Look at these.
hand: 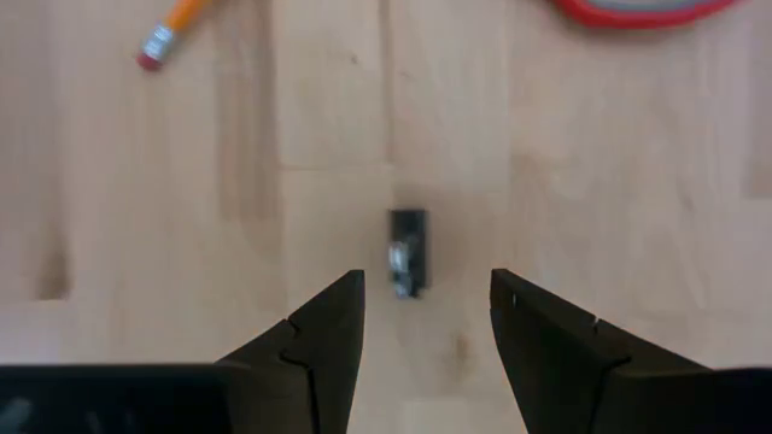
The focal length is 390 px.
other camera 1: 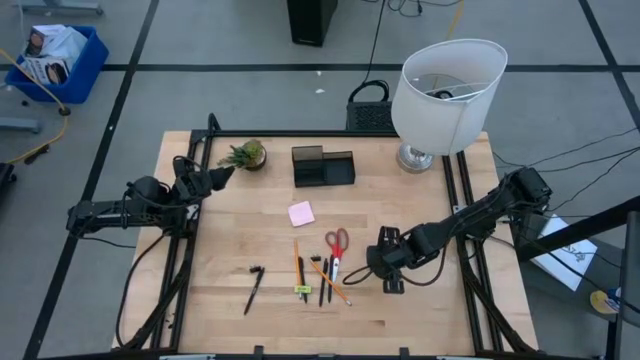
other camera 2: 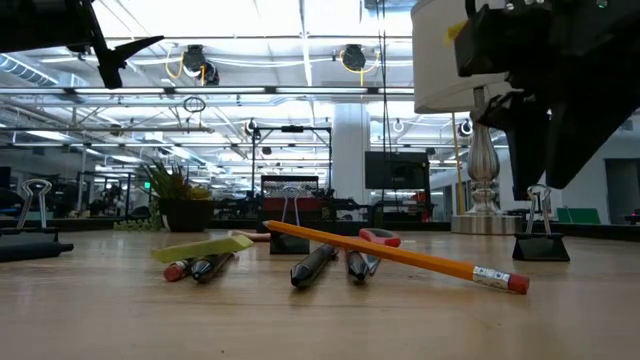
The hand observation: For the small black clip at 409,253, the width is 1.5cm.
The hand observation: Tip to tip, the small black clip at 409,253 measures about 3.6cm.
